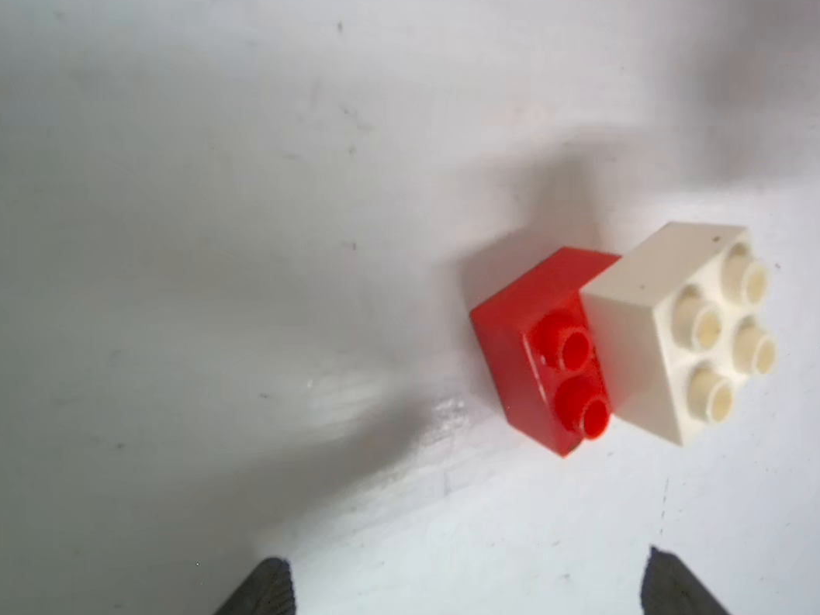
Operator: For alignment with the lego seen at (530, 323), would you move the gripper left or right?
Robot: right
Operator: Is the white square plastic brick leftward or rightward of the gripper?
Robot: right
Operator: How far should I advance the hand so its fingertips are level with the white square plastic brick? Report lengths in inches. Digits only.
Robot: 0.7
Operator: how far in front of the tool tip is the lego seen at (530, 323), along the approach
Report lengths in inches. Digits only.
Robot: 1.0
